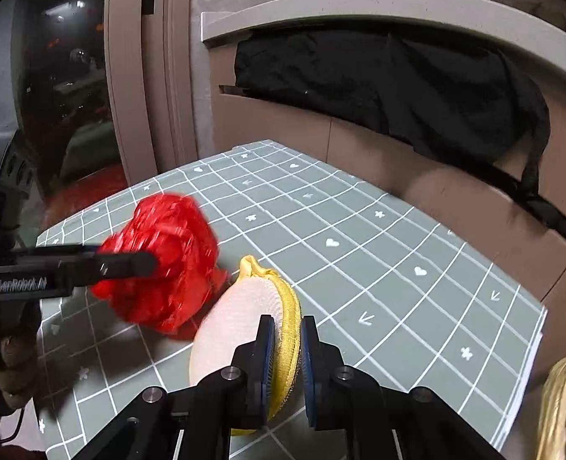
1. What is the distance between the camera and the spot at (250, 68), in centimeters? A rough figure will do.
I'd say 52 cm.
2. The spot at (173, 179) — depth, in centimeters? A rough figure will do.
Approximately 42 cm.
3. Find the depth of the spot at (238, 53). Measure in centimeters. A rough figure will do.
Roughly 53 cm.
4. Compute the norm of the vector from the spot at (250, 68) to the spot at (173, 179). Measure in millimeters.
They're about 334 mm apart.
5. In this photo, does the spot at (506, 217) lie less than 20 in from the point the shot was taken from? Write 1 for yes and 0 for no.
1
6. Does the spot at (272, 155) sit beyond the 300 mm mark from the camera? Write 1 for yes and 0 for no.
1
